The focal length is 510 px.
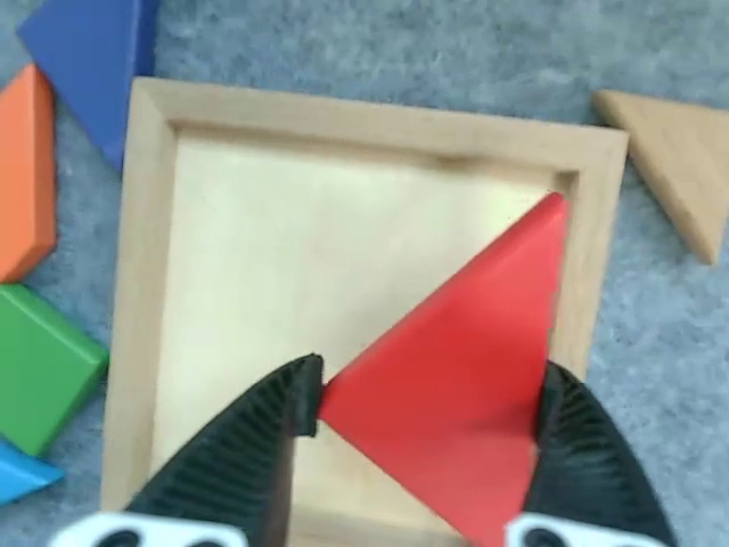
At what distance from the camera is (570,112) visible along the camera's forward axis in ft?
0.414

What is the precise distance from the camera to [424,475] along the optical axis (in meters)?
0.115

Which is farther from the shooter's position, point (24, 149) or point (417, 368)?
point (24, 149)

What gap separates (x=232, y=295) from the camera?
0.453ft

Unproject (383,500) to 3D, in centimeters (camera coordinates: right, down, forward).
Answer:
(0.1, 6.1, 13.8)

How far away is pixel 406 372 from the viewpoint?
0.106 meters

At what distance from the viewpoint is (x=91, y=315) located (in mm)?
145

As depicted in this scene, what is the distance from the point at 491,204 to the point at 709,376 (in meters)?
0.069

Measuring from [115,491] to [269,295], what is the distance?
0.220 feet

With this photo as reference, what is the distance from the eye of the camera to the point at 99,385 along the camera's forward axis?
146 millimetres

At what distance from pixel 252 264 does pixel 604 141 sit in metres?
0.091

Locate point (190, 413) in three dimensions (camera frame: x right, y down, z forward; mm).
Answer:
(-50, 37, 139)

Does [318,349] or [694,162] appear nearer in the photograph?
[694,162]

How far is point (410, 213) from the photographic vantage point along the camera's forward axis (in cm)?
12.9

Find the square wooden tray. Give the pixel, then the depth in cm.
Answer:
[148,285], 13.3 cm

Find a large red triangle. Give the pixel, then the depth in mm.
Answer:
[467, 353], 104 mm

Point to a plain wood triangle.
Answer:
(672,160)

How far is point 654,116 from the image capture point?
11.5 cm
